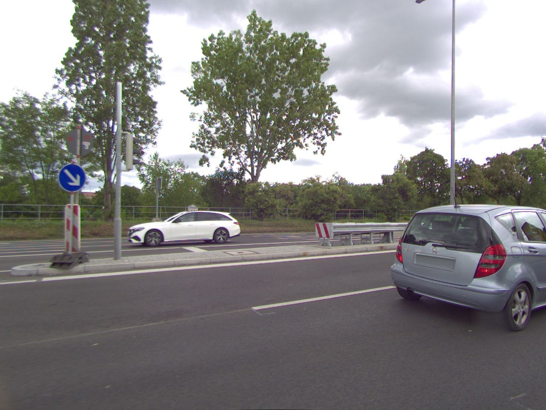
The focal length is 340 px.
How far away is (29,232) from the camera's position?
2060 centimetres

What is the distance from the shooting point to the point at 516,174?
195ft

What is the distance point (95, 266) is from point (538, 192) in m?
79.0

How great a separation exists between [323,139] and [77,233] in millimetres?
24809

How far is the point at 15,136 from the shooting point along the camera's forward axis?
25839 mm

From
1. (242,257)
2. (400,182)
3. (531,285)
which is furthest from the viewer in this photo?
(400,182)

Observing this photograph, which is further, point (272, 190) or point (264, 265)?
point (272, 190)

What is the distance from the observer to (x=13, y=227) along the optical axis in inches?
815

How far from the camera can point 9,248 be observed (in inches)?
483

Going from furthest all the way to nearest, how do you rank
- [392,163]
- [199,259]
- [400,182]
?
[392,163] → [400,182] → [199,259]

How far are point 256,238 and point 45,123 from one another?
23588 millimetres

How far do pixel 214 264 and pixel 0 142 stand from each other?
30.9 meters

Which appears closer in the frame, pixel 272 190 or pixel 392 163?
pixel 272 190

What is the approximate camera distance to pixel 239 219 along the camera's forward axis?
1601 centimetres

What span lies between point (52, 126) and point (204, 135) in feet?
43.0

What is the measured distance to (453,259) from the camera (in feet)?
12.6

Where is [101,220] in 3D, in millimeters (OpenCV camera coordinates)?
(-11919, 1069, 23504)

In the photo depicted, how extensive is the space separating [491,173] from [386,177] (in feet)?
102

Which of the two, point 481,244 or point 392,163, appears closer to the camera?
point 481,244

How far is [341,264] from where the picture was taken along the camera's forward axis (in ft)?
27.3

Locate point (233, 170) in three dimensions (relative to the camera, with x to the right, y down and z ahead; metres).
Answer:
(-4.48, -3.84, 38.77)

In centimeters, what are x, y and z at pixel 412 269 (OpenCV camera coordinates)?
(172, 76, 410)

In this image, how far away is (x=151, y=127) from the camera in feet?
82.1
